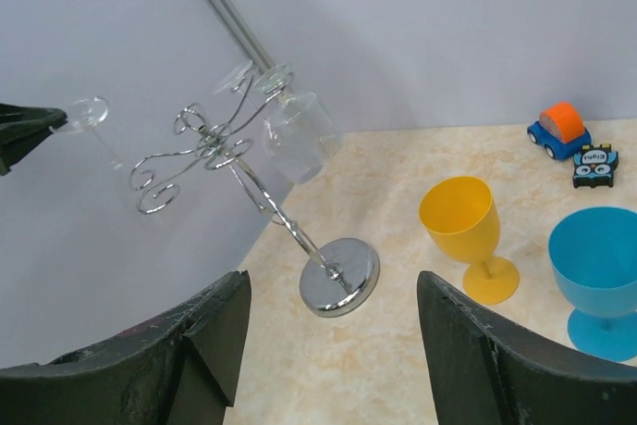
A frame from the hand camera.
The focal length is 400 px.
Would the blue goblet located at x=604, y=241 be close enough for the gripper if its fingertips can move just 10 centimetres?
Answer: no
Which direction, right or left, gets the blue goblet located at x=604, y=241 over to the yellow goblet located at x=459, y=218?
Answer: left
Along the gripper's pointing axis, does a displacement of 40 centimetres bring the fingertips beyond the plane level with the yellow goblet located at x=459, y=218?
Answer: yes
